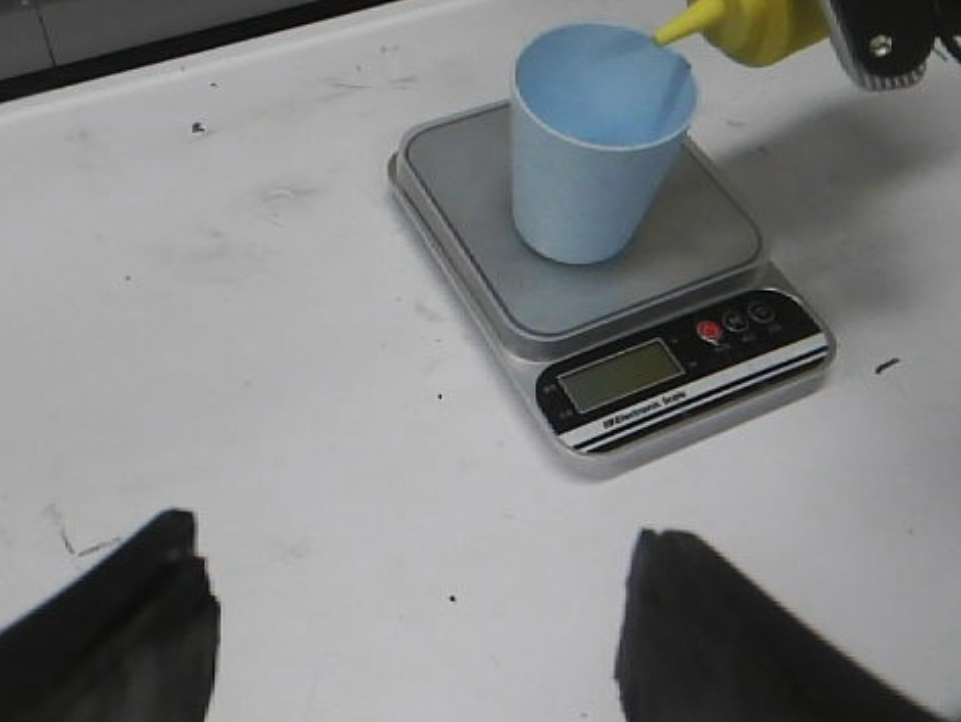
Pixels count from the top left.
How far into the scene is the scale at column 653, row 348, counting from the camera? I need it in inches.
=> 17.7 in.
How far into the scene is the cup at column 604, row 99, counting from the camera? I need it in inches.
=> 17.5 in.
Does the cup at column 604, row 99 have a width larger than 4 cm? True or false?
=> True.
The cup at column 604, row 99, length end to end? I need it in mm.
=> 99 mm.
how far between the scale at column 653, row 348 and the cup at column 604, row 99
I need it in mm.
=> 113 mm.
